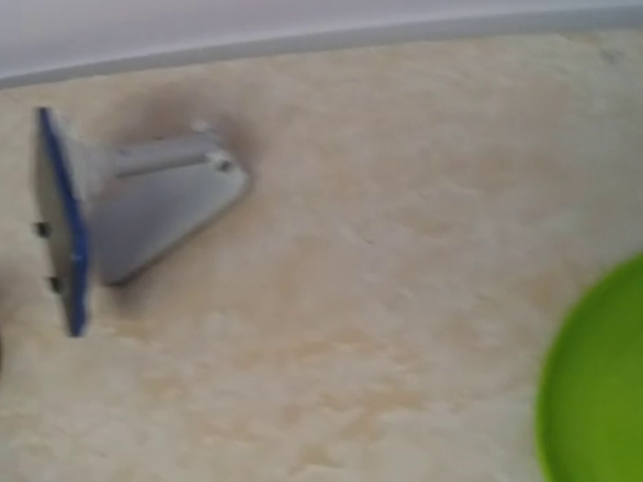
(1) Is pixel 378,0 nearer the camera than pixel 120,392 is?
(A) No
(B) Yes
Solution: A
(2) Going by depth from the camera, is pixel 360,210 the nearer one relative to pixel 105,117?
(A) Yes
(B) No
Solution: A
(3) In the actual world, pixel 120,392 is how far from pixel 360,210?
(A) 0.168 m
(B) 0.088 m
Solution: A
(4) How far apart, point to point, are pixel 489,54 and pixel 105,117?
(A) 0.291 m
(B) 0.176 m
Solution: A
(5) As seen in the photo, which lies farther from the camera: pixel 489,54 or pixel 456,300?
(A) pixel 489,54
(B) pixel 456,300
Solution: A
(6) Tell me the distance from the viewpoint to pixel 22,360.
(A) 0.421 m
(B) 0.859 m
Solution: A
